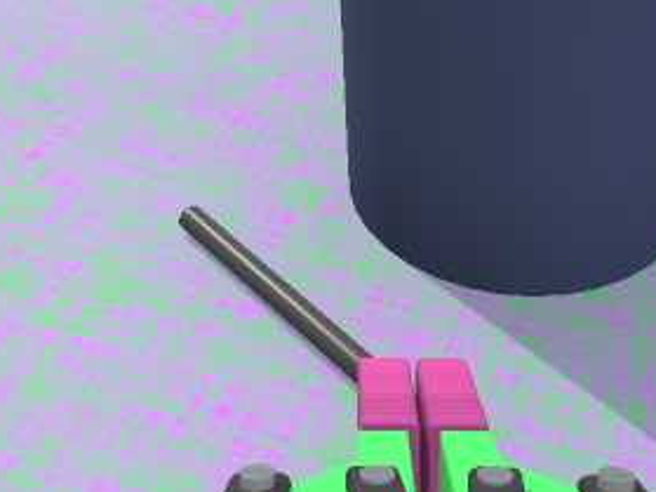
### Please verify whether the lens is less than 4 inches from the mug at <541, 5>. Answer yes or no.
no

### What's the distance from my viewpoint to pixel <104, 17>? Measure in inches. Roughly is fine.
13 inches

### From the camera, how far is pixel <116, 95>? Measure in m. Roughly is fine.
0.28 meters

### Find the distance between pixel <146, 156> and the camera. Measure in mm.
261 millimeters

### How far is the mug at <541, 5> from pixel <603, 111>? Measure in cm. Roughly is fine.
3 centimeters

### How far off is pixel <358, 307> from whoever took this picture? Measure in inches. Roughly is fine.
8 inches

